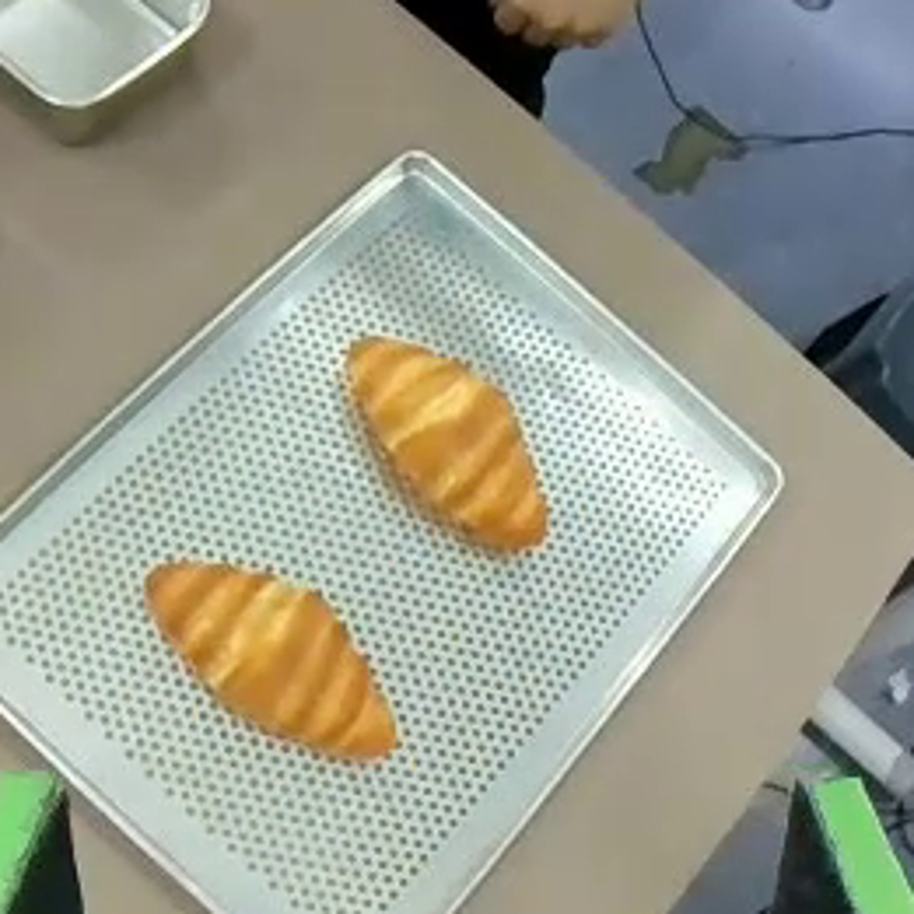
Jaw opening for the bread at pixel (264, 642)? Reply in plain English. Answer: Side to side, the width of the bread at pixel (264, 642) is about 6.9 cm.
Tell me how far into the scene the bread at pixel (264, 642) sits, measured from the camera. Reply in plain English. Answer: Judging by eye, the bread at pixel (264, 642) is 60.2 cm from the camera.
how long is the bread at pixel (264, 642)
Reply in plain English. Answer: At its longest, the bread at pixel (264, 642) measures roughly 12.7 cm.
what's the real distance the bread at pixel (264, 642) to the perforated metal tray at pixel (239, 460)
Reply in plain English. Answer: The bread at pixel (264, 642) and the perforated metal tray at pixel (239, 460) are 11.9 cm apart.
